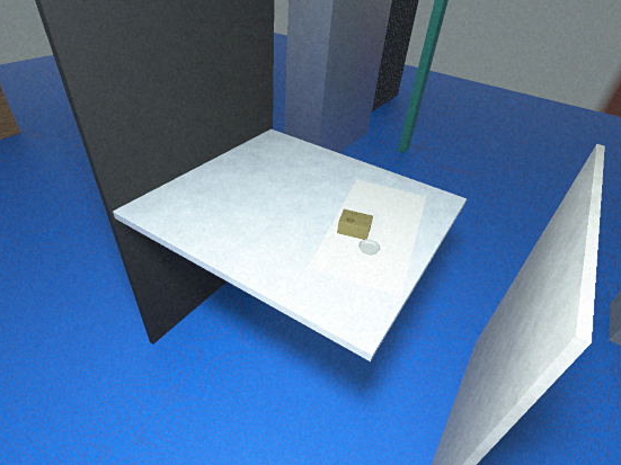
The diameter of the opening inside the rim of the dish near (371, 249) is 6.1 cm.
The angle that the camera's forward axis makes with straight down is 52°.
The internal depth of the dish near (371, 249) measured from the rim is 0.9 cm.
